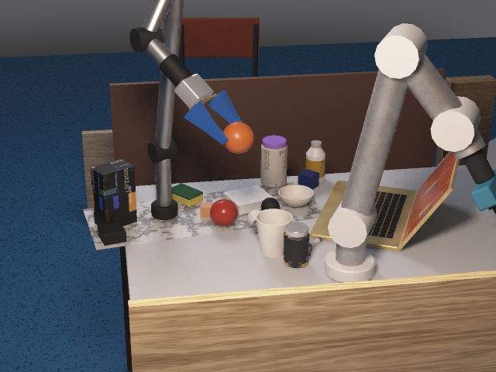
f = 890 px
1. ok so the spot at column 203, row 177 and the box at column 247, row 198, which one is further away from the camera in this shot
A. the box at column 247, row 198
B. the spot at column 203, row 177
B
2. ok so the cup at column 272, row 231 and the spot at column 258, row 173, which one is further away from the camera in this shot
A. the spot at column 258, row 173
B. the cup at column 272, row 231
A
3. ok so the spot at column 494, row 215 and the spot at column 95, row 366, which one is further away from the camera in this shot
A. the spot at column 95, row 366
B. the spot at column 494, row 215
A
4. ok so the spot at column 296, row 168 and the spot at column 218, row 202, which one is further away from the camera in this shot
A. the spot at column 296, row 168
B. the spot at column 218, row 202
A
5. what depth is the spot at column 308, row 249 at
A. 22.45 m
B. 2.15 m
C. 4.70 m
D. 10.27 m
B
6. Tell me how far it is between the spot at column 296, row 168 and the box at column 247, row 198.
A. 6.48 m
B. 0.62 m
C. 2.97 m
D. 1.36 m
B
